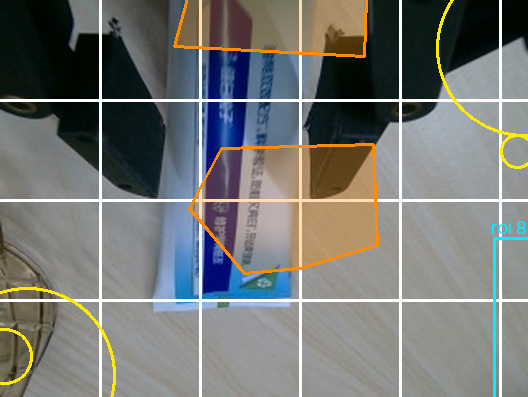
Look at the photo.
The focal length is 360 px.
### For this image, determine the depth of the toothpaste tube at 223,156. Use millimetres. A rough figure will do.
Somewhere near 109 millimeters.

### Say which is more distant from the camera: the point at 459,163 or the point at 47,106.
It would be the point at 459,163.

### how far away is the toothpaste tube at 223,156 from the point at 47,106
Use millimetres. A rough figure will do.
Around 52 millimeters.

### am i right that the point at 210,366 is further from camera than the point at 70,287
Yes

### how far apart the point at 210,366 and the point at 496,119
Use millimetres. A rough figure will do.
Straight line: 169 millimeters.

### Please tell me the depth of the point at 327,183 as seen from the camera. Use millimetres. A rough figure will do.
It's about 90 millimeters away.

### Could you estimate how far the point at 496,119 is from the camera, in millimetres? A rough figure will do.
It's roughly 143 millimeters from the lens.

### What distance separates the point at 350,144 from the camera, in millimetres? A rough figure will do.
The point at 350,144 sits about 73 millimeters away.

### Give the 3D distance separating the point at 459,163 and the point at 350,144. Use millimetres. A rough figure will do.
Around 99 millimeters.

